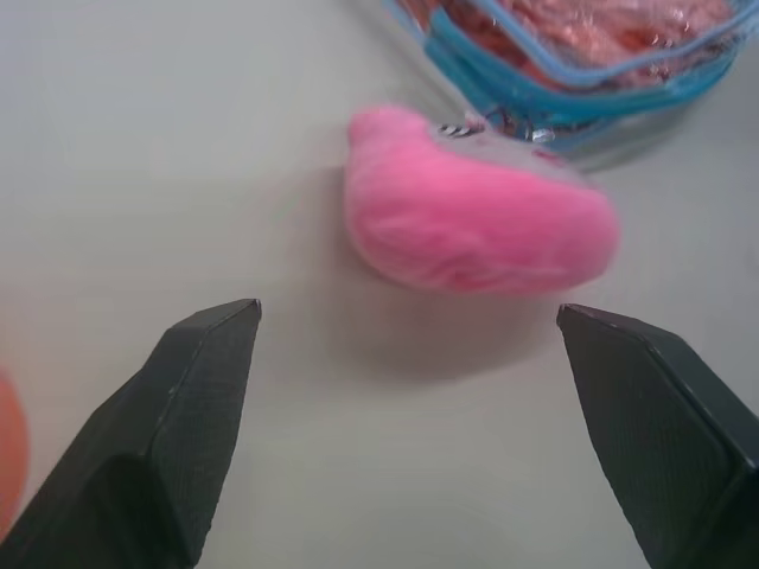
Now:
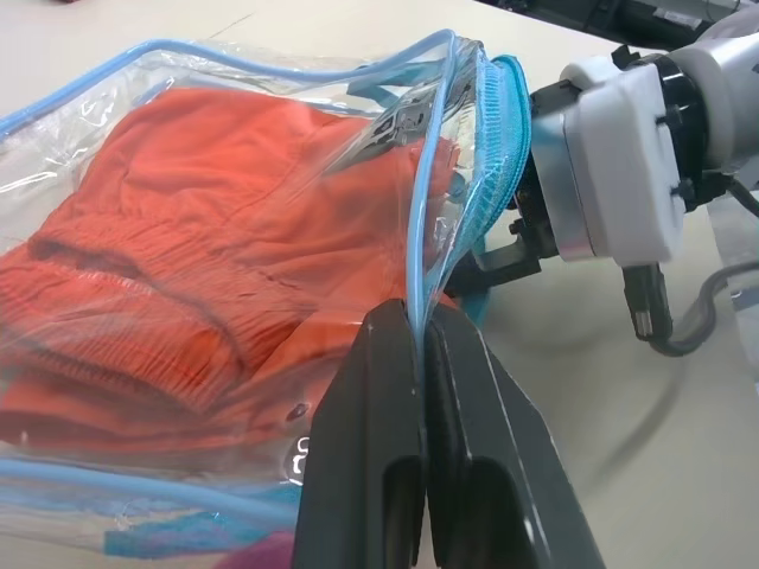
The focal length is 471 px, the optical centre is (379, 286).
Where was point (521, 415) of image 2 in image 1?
on the gripper
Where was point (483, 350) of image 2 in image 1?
on the gripper
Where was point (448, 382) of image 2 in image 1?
on the gripper
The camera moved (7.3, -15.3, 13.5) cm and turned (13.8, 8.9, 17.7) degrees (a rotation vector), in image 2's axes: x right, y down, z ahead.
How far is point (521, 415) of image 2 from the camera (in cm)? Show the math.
Same point in image 1: it moves with the camera, so can't triangulate
Depth by eye ≈ 6.4 cm
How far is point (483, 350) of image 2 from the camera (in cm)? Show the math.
Same point in image 1: it moves with the camera, so can't triangulate
Depth by eye ≈ 7.4 cm
